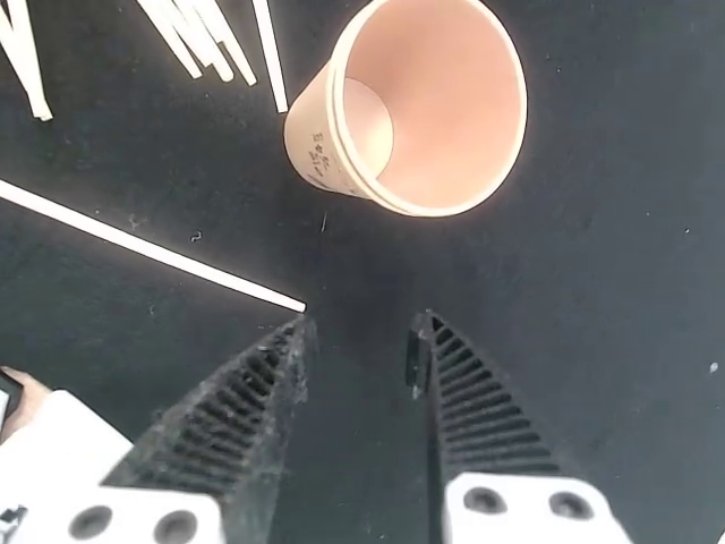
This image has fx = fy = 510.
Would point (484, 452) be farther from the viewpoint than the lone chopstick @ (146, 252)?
no

